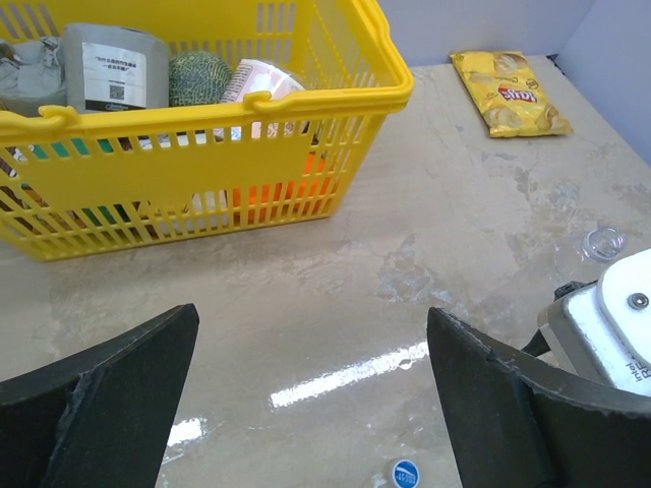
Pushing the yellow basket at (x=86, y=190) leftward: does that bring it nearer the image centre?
no
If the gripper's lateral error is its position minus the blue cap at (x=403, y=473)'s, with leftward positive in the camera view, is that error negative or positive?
positive
